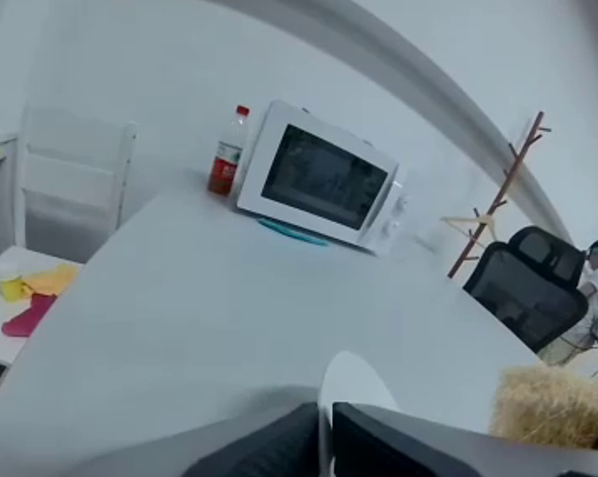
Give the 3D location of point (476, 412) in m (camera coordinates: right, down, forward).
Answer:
(0.221, 0.212, 0.220)

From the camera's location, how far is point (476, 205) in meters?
1.328

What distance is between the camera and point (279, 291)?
33.1cm

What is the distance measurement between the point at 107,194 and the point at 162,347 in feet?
2.142

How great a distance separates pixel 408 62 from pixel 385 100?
0.635 feet

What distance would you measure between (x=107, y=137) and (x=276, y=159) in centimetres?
46.8

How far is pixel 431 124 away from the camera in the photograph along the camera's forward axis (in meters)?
1.071

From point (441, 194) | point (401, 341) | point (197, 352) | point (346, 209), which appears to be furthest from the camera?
point (441, 194)

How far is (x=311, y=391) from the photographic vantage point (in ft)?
0.631

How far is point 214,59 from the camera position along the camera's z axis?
0.809 m

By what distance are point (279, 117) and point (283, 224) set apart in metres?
0.236

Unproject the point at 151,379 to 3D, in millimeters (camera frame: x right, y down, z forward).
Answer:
(-108, 96, 150)

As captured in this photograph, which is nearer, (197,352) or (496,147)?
(197,352)

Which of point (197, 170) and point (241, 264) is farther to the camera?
point (197, 170)

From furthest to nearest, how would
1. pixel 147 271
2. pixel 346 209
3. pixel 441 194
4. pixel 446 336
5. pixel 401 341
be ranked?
1. pixel 441 194
2. pixel 346 209
3. pixel 446 336
4. pixel 401 341
5. pixel 147 271

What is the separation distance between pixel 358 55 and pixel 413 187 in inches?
25.47

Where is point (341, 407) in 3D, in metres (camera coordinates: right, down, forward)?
(0.017, 0.070, 0.088)

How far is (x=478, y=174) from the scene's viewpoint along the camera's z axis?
1237 millimetres

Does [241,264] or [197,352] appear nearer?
[197,352]

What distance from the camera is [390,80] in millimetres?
961

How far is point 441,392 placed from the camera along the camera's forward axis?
239mm

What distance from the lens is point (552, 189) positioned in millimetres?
1253

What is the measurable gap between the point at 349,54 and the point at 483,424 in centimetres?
117.5
